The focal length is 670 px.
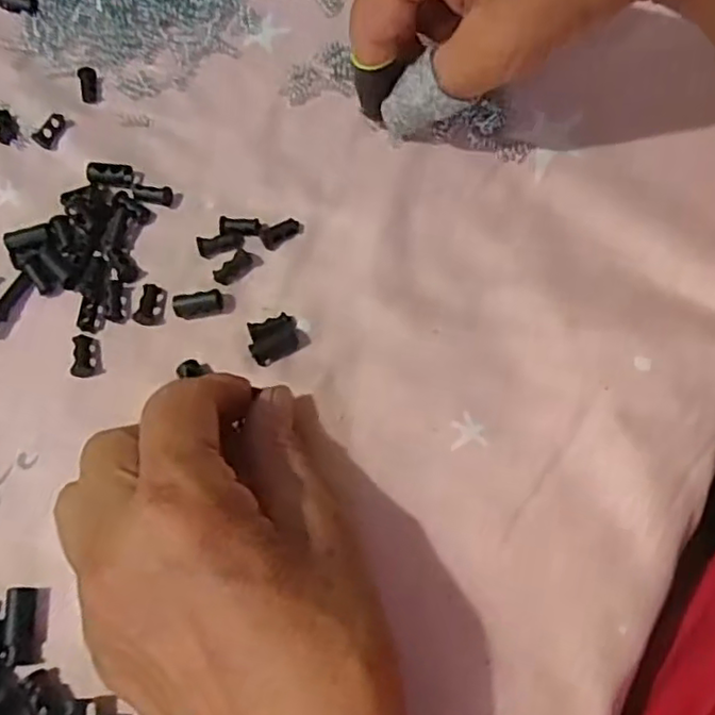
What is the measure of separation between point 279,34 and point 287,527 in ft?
0.827

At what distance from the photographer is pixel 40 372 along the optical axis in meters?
0.264

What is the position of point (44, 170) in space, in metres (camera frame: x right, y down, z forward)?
(-0.140, -0.084, 0.302)

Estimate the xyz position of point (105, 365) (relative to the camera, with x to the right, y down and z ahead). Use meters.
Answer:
(-0.099, 0.003, 0.265)

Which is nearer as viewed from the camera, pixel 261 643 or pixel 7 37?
pixel 261 643

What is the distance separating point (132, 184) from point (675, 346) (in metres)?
0.231

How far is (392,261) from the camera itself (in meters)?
0.274

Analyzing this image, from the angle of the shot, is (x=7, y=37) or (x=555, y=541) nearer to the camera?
(x=555, y=541)

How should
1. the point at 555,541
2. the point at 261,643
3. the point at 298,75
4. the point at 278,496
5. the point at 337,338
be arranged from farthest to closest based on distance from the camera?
the point at 298,75
the point at 337,338
the point at 555,541
the point at 278,496
the point at 261,643

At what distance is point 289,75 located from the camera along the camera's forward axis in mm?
315

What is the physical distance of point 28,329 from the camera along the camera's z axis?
271 mm

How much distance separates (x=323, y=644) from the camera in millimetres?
165

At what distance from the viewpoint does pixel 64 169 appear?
11.77 inches

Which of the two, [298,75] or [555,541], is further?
[298,75]

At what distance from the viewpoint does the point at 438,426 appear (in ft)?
0.809

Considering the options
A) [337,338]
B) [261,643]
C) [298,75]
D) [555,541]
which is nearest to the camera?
[261,643]

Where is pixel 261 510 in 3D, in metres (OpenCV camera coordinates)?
(-0.026, 0.041, 0.183)

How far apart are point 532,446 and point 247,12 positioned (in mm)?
252

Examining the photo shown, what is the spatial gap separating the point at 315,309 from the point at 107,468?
4.10 inches

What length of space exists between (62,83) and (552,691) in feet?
1.082

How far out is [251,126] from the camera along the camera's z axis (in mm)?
307

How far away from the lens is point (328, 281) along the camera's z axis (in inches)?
10.70

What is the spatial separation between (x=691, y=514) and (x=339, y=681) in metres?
0.137
